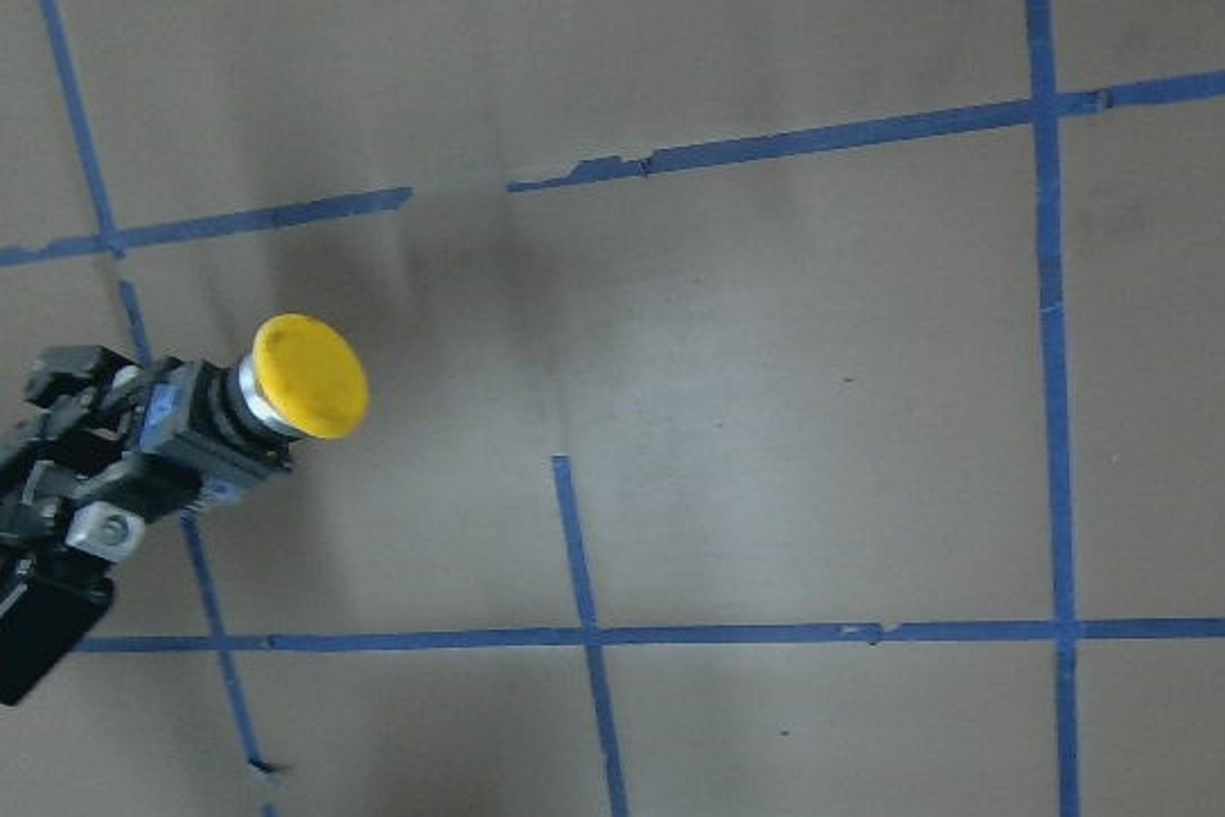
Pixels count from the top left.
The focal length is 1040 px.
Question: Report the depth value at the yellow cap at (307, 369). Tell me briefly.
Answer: The yellow cap at (307, 369) has a depth from the camera of 14.1 in.

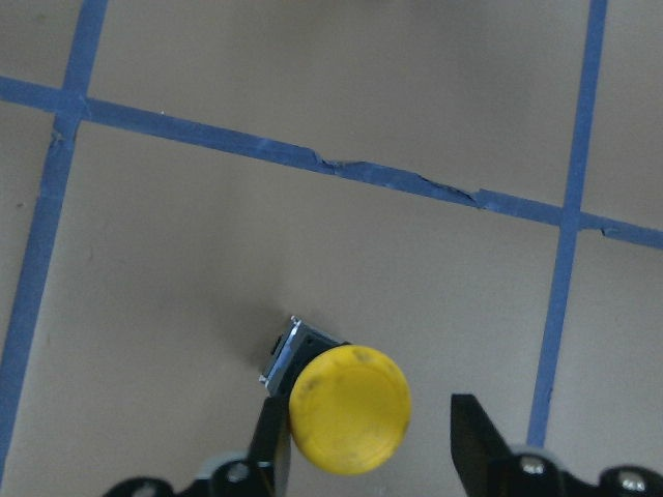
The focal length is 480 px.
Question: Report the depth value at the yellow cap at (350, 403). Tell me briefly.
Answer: The yellow cap at (350, 403) has a depth from the camera of 5.5 in.

